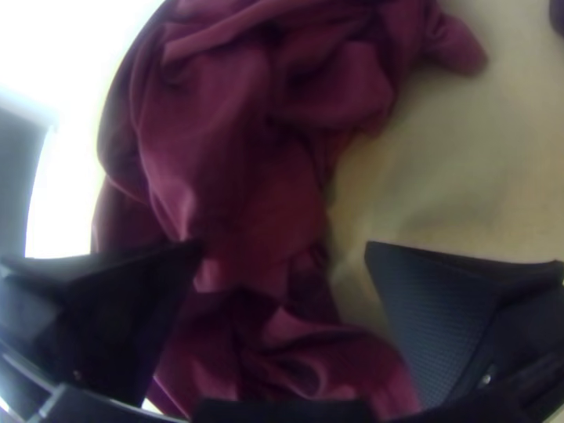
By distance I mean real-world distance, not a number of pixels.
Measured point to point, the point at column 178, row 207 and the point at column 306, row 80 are 9 centimeters apart.
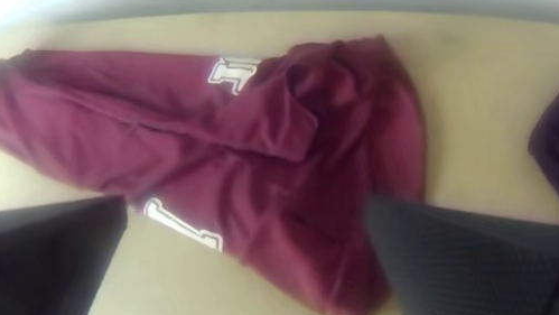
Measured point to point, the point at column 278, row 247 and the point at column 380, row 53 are 21 centimeters apart.
